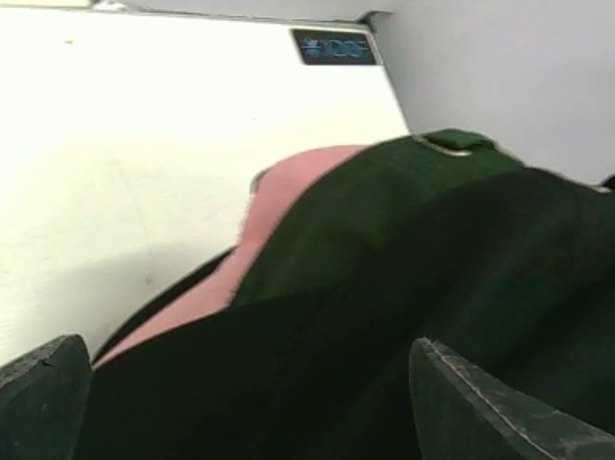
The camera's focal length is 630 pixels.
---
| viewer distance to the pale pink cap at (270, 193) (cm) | 26 |
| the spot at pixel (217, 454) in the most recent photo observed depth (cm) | 19 |
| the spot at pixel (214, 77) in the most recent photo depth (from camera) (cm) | 47 |
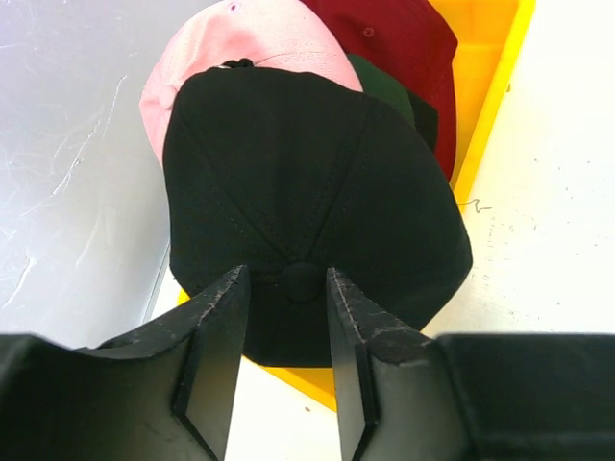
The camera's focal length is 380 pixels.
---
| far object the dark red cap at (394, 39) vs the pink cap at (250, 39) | dark red cap |
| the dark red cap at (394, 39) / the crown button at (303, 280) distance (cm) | 23 |
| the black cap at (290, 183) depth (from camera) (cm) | 16 |
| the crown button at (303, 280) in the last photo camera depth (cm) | 15 |
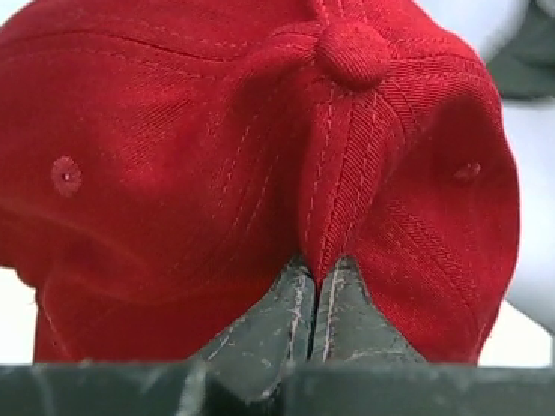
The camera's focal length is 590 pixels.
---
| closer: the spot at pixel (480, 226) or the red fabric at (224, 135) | red fabric at (224, 135) |
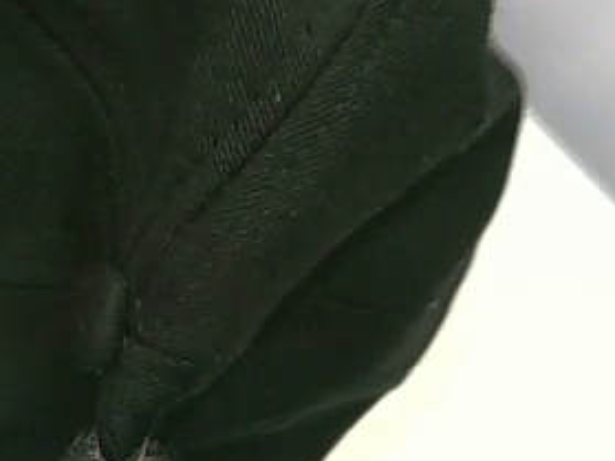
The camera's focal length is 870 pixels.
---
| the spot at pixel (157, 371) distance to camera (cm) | 13 |
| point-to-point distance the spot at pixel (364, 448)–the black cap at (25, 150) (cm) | 30 |
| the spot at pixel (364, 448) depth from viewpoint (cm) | 41 |
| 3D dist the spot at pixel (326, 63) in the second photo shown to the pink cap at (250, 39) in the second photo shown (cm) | 5 |
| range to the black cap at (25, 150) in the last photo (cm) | 15 |
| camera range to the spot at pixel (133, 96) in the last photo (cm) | 14 |
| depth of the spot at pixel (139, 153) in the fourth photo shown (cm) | 14 |
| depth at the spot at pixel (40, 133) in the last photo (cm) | 14 |
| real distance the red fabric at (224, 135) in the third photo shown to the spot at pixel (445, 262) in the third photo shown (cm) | 6 |
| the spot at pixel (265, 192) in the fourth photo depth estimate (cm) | 13 |
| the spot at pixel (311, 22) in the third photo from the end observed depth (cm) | 23 |
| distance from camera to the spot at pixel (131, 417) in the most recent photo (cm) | 13 |
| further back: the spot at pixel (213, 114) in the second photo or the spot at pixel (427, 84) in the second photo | spot at pixel (427, 84) in the second photo |
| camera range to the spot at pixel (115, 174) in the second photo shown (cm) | 47 |
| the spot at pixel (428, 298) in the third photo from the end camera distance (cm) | 18 |
